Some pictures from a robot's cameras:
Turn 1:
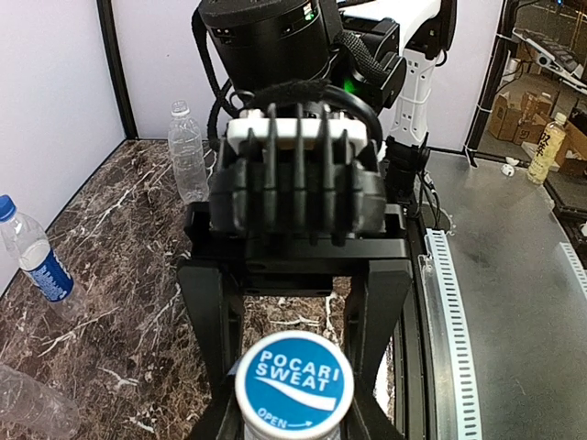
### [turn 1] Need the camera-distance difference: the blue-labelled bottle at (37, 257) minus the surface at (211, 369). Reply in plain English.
Around 185 mm deeper.

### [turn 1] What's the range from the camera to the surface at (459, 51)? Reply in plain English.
611 mm, roughly.

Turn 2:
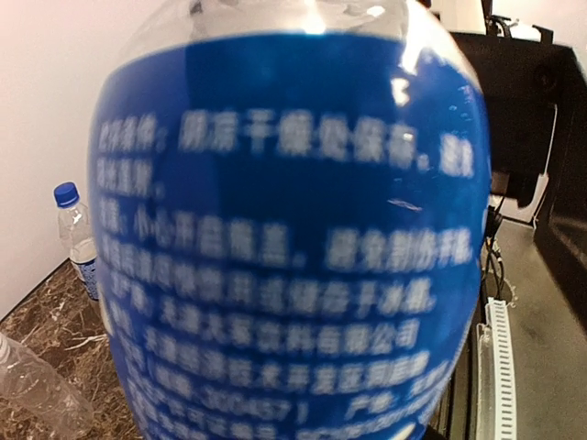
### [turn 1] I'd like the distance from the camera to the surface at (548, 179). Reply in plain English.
Looks like 716 mm.

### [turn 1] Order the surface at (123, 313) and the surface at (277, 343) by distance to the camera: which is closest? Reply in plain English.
The closer one is the surface at (277, 343).

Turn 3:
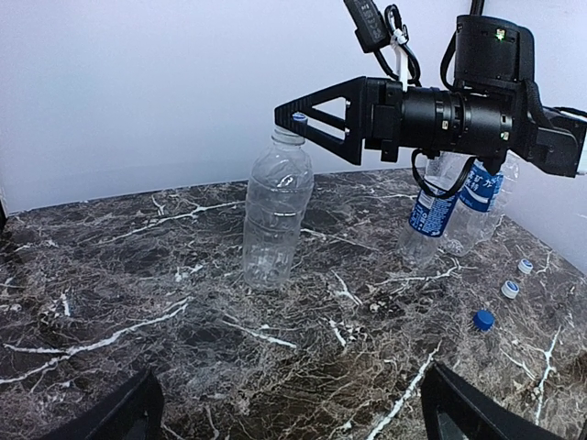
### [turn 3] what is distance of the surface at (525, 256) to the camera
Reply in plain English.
Close to 552 mm.

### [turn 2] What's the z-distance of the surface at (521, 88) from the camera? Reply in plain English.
It's 73 mm away.

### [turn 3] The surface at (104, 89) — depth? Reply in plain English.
About 435 mm.

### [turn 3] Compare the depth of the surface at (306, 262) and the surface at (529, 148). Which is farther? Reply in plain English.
The surface at (306, 262), I'd say.

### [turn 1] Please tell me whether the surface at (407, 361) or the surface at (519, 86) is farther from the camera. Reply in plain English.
The surface at (519, 86) is more distant.

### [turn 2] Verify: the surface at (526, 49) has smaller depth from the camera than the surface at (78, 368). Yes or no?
Yes.

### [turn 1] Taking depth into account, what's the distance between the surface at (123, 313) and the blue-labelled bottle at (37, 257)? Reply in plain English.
Around 168 mm, point to point.

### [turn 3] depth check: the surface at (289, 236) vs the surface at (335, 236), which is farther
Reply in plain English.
The surface at (335, 236), it's more distant.

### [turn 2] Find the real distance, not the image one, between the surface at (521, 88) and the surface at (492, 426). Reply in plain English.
About 439 mm apart.

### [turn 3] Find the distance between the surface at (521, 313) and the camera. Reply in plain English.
Roughly 393 mm from the viewpoint.

